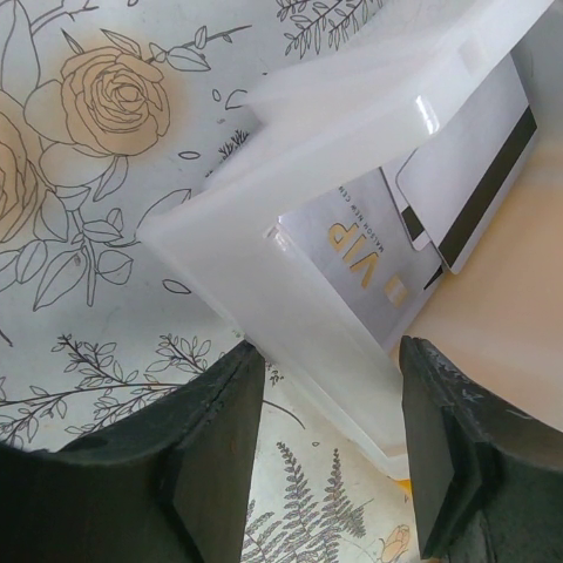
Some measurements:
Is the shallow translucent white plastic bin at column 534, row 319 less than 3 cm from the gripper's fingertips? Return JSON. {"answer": false}
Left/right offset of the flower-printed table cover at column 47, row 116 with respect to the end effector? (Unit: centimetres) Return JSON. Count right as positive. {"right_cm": -6.7}
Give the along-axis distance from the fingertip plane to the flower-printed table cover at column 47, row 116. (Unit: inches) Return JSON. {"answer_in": 1.0}
